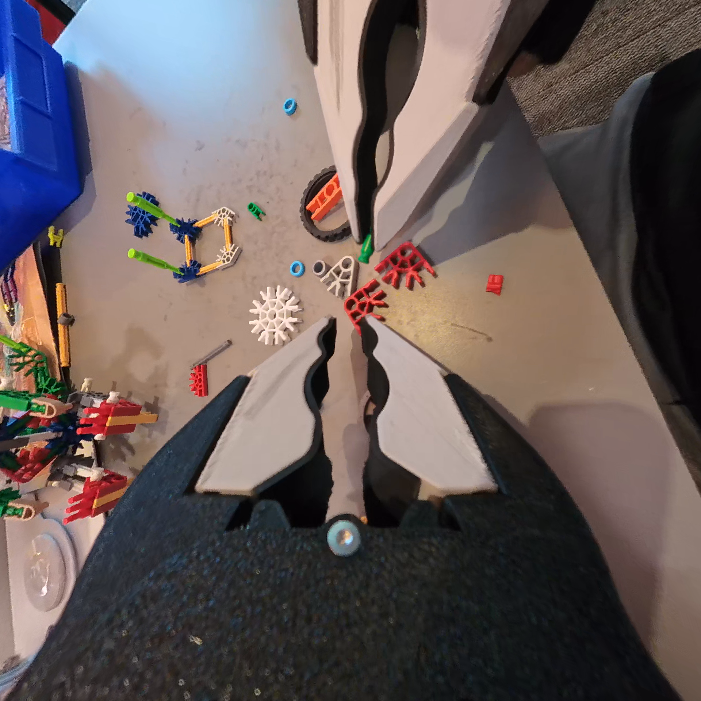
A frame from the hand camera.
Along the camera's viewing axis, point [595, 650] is 4.0cm out.
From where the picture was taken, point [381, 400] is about 10.4cm away.
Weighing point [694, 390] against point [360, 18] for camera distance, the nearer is point [360, 18].
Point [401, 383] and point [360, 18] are 11.4cm apart.
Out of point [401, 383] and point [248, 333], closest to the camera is point [401, 383].
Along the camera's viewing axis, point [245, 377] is 9.5cm out.
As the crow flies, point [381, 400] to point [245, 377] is 4.6cm.
